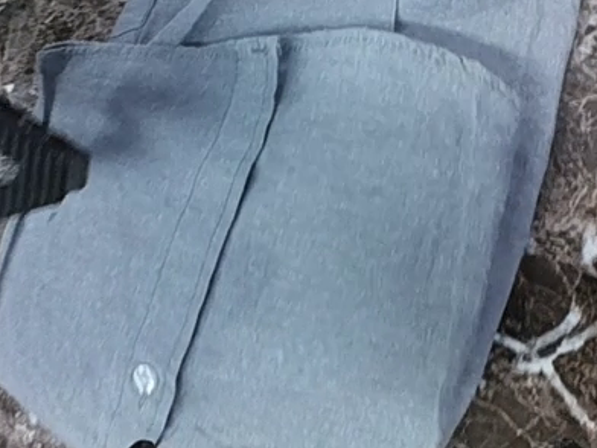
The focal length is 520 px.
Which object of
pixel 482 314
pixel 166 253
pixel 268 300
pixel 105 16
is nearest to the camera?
pixel 482 314

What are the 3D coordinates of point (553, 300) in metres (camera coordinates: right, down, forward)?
(0.095, 0.029, 0.177)

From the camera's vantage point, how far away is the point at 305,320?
18.5 cm

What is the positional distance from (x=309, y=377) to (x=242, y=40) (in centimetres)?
13.9

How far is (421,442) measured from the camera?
158 mm

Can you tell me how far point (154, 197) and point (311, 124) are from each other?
0.08 m

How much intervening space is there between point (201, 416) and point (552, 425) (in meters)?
0.13

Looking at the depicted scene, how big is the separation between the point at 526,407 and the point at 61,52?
0.894 feet

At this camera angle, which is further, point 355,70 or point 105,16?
point 105,16

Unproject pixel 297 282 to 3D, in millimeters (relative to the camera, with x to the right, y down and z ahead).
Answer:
(0, 21, 188)

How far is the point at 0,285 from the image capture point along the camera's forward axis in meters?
0.26

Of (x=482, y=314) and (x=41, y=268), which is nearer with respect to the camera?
(x=482, y=314)

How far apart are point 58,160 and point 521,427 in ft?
0.60

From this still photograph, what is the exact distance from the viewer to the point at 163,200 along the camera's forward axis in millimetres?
220

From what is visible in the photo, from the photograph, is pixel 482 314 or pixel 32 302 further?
pixel 32 302

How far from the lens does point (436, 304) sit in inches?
6.50

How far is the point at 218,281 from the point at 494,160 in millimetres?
112

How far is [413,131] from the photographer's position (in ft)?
0.58

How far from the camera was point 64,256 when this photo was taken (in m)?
0.24

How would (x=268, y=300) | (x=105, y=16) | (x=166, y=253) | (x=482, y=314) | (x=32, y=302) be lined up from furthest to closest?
1. (x=105, y=16)
2. (x=32, y=302)
3. (x=166, y=253)
4. (x=268, y=300)
5. (x=482, y=314)

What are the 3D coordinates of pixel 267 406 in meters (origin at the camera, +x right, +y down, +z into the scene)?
(-0.012, 0.066, 0.183)

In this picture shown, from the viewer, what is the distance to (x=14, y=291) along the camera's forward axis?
253mm

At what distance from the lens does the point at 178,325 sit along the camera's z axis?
206mm
